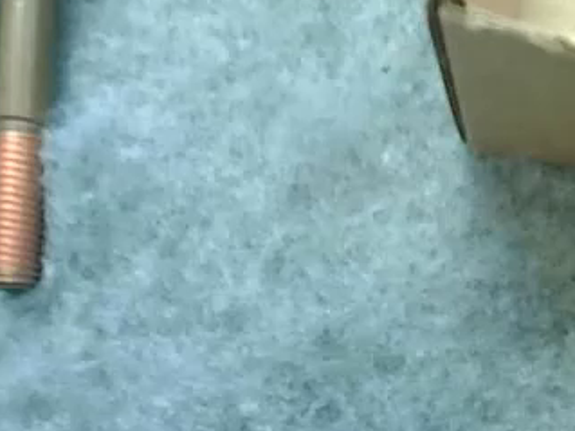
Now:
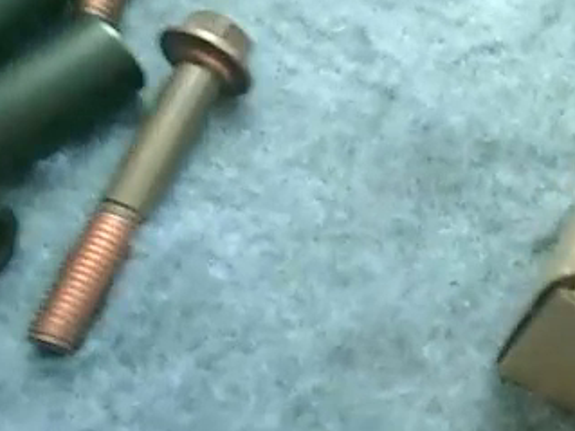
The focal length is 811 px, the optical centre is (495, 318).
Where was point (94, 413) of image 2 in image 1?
[81, 336]
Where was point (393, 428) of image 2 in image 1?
[378, 250]
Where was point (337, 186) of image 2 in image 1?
[229, 12]
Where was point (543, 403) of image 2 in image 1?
[530, 167]
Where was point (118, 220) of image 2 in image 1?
[15, 136]
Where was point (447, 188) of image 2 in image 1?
out of view
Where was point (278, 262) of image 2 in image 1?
[199, 120]
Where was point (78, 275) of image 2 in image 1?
[3, 205]
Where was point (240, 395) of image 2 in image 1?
[213, 271]
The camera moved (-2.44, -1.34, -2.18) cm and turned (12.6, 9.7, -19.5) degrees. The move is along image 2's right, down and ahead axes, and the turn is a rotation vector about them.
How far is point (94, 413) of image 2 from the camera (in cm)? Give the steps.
In image 1: (81, 336)
Lens distortion: small
With the camera's turn undone = (81, 336) rotated by (-12.6, -9.7, 19.5) degrees = (-125, 343)
Shift in x = -125 - 94 = -219 px
Pixels from centre = -125 - 495 = -620 px
Depth = (focal length × move right - pixels from centre × move ahead) / shift = (811 × (-2.44) - (-620) × (-2.18)) / (-219) = (-1978.84 - 1351.6) / (-219) = -3330.44 / (-219) = 15.2 cm
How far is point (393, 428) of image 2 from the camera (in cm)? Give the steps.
In image 1: (378, 250)
Lens distortion: small
With the camera's turn undone = (378, 250) rotated by (-12.6, -9.7, 19.5) degrees = (235, 366)
Shift in x = 235 - 393 = -158 px
Pixels from centre = 235 - 495 = -260 px
Depth = (focal length × move right - pixels from centre × move ahead) / shift = (811 × (-2.44) - (-260) × (-2.18)) / (-158) = (-1978.84 - 566.8) / (-158) = -2545.64 / (-158) = 16.1 cm
